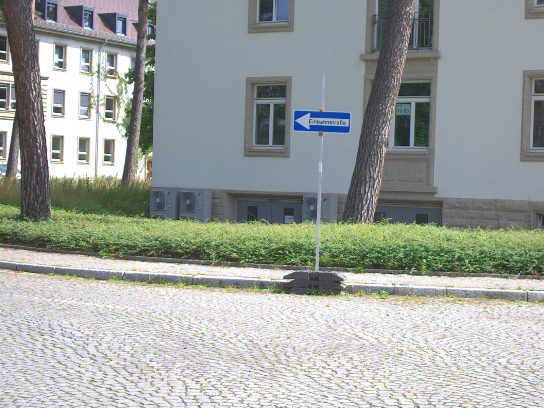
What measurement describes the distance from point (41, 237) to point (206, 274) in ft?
14.8

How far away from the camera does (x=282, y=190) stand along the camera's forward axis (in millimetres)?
33069

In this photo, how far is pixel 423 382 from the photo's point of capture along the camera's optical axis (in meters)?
8.79

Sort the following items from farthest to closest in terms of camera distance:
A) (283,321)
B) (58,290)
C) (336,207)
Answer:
(336,207) → (58,290) → (283,321)

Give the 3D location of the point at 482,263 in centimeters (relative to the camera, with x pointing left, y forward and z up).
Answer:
(-323, 1784, -90)

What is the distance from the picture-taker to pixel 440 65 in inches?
1196

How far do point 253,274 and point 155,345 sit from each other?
686 centimetres

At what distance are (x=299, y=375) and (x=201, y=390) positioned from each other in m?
1.01

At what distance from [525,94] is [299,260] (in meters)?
13.0

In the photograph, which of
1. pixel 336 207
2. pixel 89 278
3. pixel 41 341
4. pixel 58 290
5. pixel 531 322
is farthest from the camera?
pixel 336 207

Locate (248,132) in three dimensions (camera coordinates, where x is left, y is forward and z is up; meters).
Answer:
(0.67, 33.76, 2.05)

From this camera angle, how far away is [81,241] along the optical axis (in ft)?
64.3

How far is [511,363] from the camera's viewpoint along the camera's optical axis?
9.89 meters

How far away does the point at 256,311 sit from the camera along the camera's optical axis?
13.0 meters

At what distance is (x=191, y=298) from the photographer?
14496 millimetres

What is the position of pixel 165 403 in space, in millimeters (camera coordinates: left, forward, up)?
(716, 7852, -1336)

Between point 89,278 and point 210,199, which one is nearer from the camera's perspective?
point 89,278

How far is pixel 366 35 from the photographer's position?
31.6 metres

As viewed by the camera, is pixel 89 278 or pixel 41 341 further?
pixel 89 278

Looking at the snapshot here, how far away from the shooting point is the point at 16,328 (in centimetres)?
1102

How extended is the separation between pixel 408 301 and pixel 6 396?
27.5 feet

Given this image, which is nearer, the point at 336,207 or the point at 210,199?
the point at 336,207

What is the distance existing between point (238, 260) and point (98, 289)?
3.69 m
